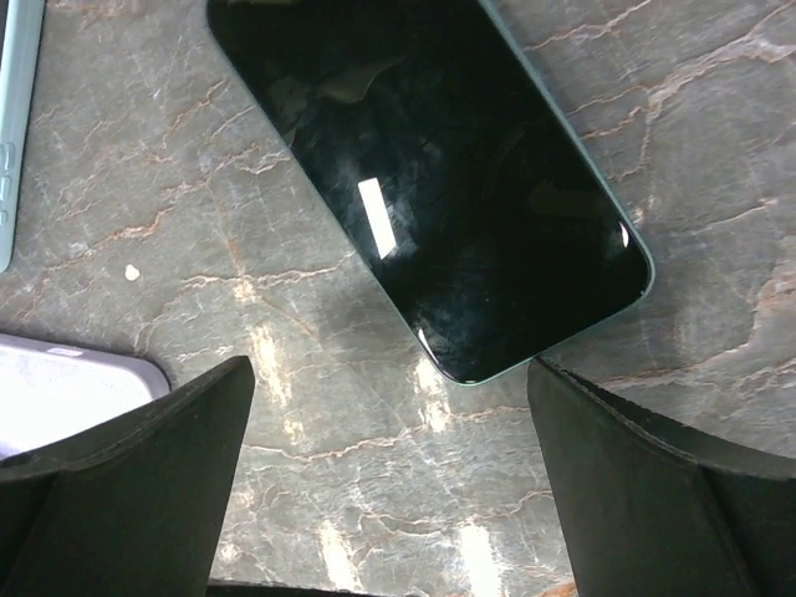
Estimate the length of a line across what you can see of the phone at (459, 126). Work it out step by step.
True span ≈ 7.1 cm
Opposite edges: (332, 212), (538, 74)
Span in pixels = sqrt((538 - 332)^2 + (212 - 74)^2) = 248 px
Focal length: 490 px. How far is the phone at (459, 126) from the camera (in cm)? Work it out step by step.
Depth = focal length * true span / span in pixels = 490 * 7.1 / 248 = 14.0 cm
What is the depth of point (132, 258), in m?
0.197
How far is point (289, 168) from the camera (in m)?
0.163
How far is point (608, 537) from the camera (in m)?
0.094
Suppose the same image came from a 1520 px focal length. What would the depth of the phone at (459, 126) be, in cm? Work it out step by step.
Depth = focal length * true span / span in pixels = 1520 * 7.1 / 248 = 43.5 cm
